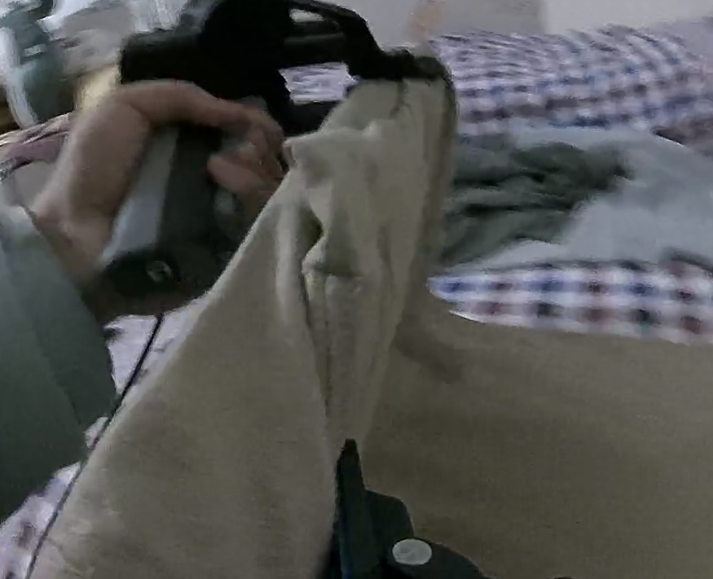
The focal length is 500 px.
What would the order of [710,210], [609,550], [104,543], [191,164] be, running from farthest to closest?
[710,210], [609,550], [191,164], [104,543]

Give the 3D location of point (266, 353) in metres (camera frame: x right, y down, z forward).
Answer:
(-0.018, 0.013, 0.099)

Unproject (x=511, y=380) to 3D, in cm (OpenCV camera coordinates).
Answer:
(11.1, 6.4, 34.3)

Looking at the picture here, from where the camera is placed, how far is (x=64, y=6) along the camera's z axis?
1.541 meters

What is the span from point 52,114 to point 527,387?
1.619 metres

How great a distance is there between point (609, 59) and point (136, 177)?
0.958 m

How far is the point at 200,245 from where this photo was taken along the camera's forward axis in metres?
0.166

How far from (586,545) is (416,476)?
0.366 ft

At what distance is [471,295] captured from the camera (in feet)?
1.648

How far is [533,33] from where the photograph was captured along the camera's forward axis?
43.52 inches

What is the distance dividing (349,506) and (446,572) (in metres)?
0.027

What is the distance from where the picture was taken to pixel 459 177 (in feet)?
2.287

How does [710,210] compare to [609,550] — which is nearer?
[609,550]

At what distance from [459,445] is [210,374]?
0.802 feet

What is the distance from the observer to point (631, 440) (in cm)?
26.9

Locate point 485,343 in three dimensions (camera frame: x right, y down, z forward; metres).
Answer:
(0.101, 0.041, 0.382)

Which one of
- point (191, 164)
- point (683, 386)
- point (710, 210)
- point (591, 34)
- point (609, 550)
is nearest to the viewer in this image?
point (191, 164)

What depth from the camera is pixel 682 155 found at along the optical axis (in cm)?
57.8

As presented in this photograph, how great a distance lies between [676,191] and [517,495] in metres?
0.526

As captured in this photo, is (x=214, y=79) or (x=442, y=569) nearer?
(x=442, y=569)

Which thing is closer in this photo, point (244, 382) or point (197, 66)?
point (244, 382)

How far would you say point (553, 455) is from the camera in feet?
0.904

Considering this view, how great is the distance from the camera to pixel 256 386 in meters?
0.093
